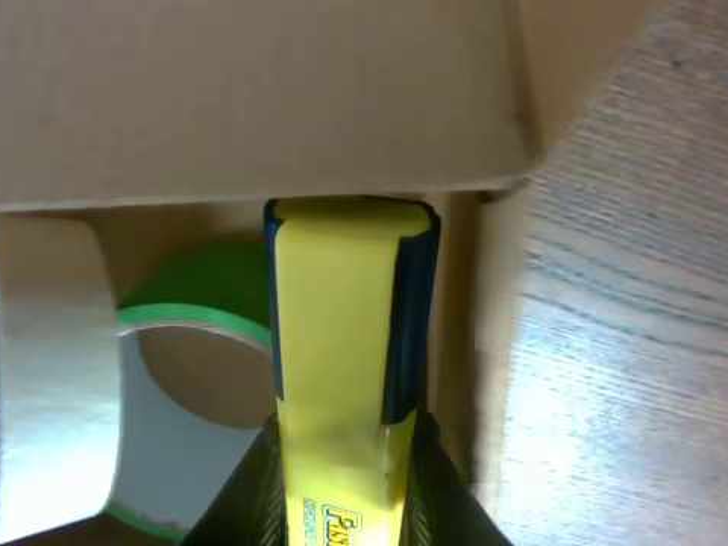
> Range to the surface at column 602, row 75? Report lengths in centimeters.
Approx. 14.8 centimeters
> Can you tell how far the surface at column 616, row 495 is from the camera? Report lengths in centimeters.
Approx. 21.6 centimeters
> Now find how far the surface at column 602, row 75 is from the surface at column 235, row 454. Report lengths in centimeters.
Approx. 19.1 centimeters
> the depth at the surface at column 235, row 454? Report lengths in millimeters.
Approx. 202 millimeters
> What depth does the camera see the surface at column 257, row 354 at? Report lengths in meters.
Approx. 0.188 meters
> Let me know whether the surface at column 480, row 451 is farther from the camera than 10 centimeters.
Yep
